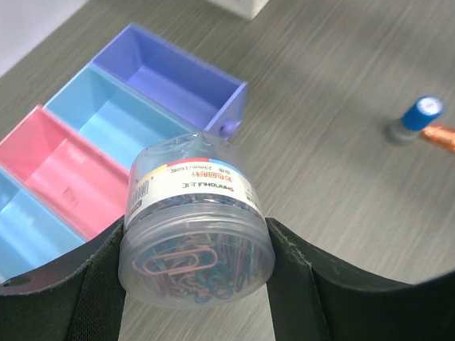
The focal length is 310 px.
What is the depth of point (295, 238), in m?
0.113
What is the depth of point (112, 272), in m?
0.108
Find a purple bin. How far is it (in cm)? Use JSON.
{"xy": [203, 95], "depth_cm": 40.2}
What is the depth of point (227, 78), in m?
0.345
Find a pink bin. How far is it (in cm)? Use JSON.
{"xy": [57, 166], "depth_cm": 38.7}
